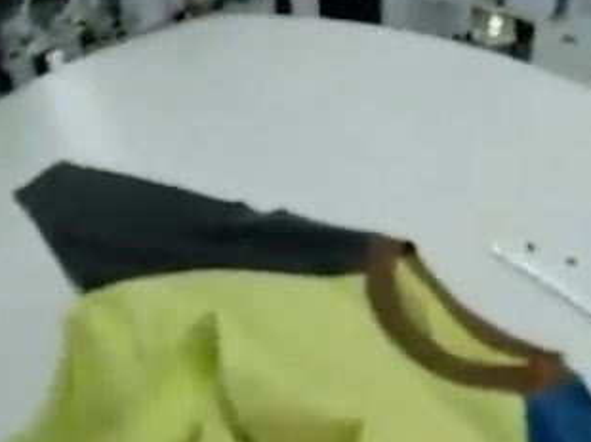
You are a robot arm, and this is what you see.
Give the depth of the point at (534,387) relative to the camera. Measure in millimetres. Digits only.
167
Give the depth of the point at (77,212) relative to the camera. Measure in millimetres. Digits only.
367
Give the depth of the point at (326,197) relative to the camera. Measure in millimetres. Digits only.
338
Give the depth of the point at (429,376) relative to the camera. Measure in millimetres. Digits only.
185
